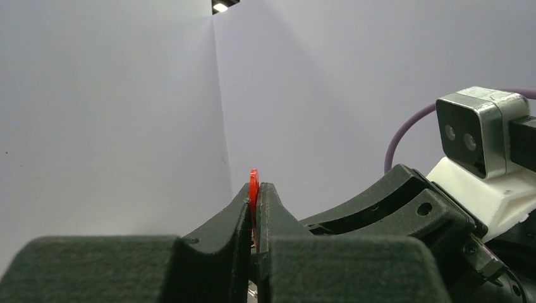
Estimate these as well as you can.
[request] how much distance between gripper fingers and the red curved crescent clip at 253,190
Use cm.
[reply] 2.2 centimeters
